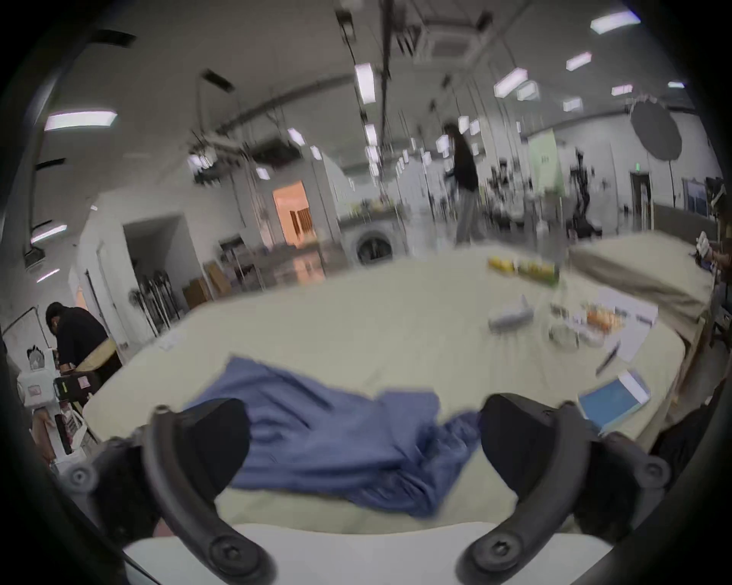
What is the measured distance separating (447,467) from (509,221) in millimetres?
5022

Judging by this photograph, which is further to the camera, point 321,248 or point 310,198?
point 310,198

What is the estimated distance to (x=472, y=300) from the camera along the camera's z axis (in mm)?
569

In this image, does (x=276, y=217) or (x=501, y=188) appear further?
(x=276, y=217)

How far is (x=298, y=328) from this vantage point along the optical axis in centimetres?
66.3

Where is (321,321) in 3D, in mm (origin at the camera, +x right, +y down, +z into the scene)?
(-141, 90, 676)

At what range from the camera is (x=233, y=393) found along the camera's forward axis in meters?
0.413

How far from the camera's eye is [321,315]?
72.0 cm

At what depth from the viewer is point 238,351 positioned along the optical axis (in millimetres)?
602

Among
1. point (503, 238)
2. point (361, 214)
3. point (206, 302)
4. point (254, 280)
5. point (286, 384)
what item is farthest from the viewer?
point (254, 280)

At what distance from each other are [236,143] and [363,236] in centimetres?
475.4

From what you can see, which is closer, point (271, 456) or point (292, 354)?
point (271, 456)

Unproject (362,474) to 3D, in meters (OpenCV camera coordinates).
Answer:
(-0.005, 0.230, 0.212)

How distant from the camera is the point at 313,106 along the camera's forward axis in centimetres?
585.3

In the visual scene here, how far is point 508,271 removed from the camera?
66.7 cm

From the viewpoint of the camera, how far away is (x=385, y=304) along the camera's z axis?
68.7 centimetres

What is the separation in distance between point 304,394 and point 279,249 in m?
1.876

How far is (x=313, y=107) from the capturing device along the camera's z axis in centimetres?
588.3

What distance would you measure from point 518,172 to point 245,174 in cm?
854.6

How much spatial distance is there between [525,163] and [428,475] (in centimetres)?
802.0

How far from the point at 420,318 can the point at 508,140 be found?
7632 millimetres

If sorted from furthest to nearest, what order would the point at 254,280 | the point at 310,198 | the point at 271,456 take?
the point at 310,198
the point at 254,280
the point at 271,456

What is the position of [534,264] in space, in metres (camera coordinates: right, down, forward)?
(0.577, -0.097, 0.596)
